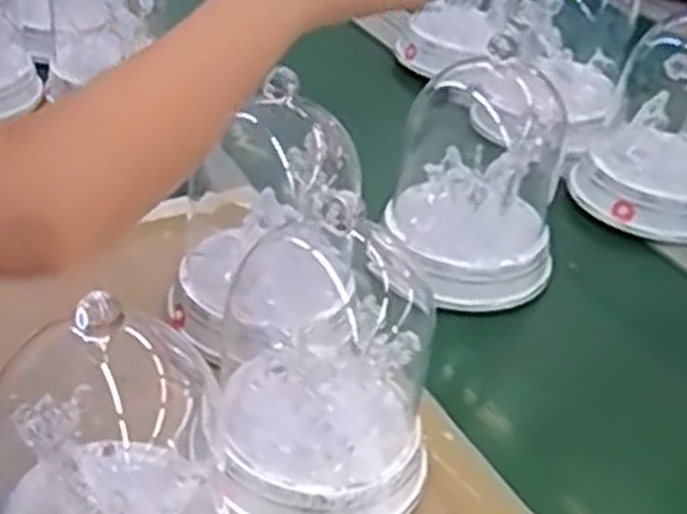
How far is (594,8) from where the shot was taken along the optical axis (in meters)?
1.022

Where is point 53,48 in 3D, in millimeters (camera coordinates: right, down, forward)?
(-328, -237, 1050)

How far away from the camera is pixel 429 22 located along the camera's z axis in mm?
1195

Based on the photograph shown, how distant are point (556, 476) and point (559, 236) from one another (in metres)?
0.257

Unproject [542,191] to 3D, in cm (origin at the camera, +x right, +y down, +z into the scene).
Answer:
(16.6, -5.5, 84.9)

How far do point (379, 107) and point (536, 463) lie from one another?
475 millimetres

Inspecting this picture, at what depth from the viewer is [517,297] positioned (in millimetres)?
825

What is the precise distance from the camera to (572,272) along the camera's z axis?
0.981 m

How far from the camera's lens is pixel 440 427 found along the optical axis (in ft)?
2.281

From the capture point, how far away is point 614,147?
98.9 cm

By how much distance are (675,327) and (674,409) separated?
83 millimetres

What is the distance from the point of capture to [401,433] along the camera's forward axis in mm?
609

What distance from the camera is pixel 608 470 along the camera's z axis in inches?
39.53

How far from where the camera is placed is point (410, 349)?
1.889 feet

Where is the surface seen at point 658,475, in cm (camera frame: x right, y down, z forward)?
(31.0, 22.0, 98.3)
